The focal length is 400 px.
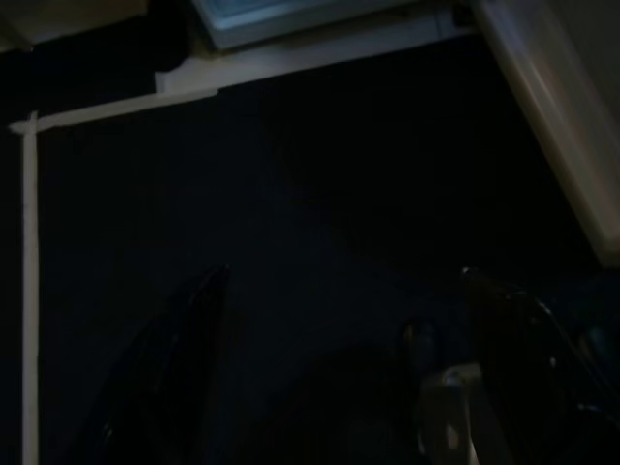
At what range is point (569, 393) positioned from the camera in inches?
2.52

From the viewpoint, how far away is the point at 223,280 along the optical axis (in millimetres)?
100

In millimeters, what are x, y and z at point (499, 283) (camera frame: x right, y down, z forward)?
(42, 12, 88)

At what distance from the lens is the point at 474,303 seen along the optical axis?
97mm

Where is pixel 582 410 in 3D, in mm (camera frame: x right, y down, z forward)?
(43, 28, 62)

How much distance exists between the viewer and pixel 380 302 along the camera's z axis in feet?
2.022

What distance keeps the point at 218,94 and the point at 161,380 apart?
75.8 centimetres

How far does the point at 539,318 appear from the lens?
0.249ft

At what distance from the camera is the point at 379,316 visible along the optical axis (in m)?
0.612

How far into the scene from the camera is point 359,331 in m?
0.611

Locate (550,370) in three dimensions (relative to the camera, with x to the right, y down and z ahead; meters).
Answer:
(0.042, 0.025, 0.069)

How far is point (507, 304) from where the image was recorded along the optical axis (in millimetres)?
81

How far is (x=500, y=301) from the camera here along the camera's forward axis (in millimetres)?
85
